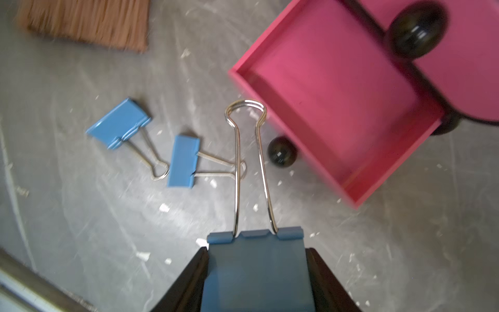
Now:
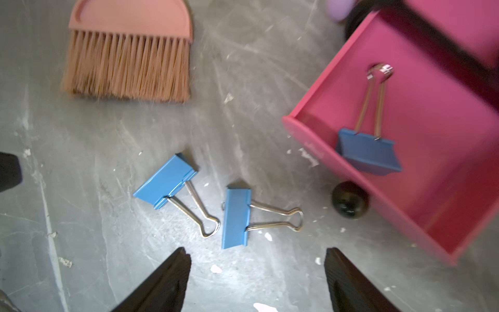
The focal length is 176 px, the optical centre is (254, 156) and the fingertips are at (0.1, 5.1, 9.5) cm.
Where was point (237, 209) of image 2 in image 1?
[184, 155]
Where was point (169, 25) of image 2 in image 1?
out of view
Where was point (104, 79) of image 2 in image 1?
[60, 18]
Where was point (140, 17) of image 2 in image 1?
out of view
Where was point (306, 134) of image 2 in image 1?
[242, 86]
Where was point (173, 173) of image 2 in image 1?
[126, 116]
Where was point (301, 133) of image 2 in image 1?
[238, 85]
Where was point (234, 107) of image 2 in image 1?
[190, 62]
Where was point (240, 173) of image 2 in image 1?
[191, 125]
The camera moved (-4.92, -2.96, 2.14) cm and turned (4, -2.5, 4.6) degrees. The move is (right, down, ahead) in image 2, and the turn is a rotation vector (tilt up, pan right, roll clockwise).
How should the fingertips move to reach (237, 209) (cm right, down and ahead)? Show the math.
Same point in image 1: (184, 155)
Lens distortion: small
Corrected for the turn = (184, 155) rotated by (-4, 2.5, -4.6) degrees = (193, 172)
Parallax in x = 193 - 237 = -44 px
Pixels from centre = 193 - 254 = -61 px
Depth = (focal length × move right - pixels from centre × move ahead) / parallax = (176 × (-4.92) - (-61) × 2.14) / (-44) = (-865.92 - (-130.54)) / (-44) = -735.38 / (-44) = 16.7 cm
Right of the camera ≈ -1.6 cm
Down from the camera ≈ 4.7 cm
Offset = (right, down, depth) - fingertips = (-1.6, 4.7, 16.7) - (0.1, 5.1, 9.5) = (-1.7, -0.4, 7.2) cm
Between the fingers? no
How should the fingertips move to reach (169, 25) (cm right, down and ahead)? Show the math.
Same point in image 1: out of view, so can't triangulate
Depth by eye ≈ 17.9 cm
Right of the camera ≈ -8.7 cm
Down from the camera ≈ -12.5 cm
Offset = (right, down, depth) - fingertips = (-8.7, -12.5, 17.9) - (0.1, 5.1, 9.5) = (-8.8, -17.6, 8.4) cm
Between the fingers? no
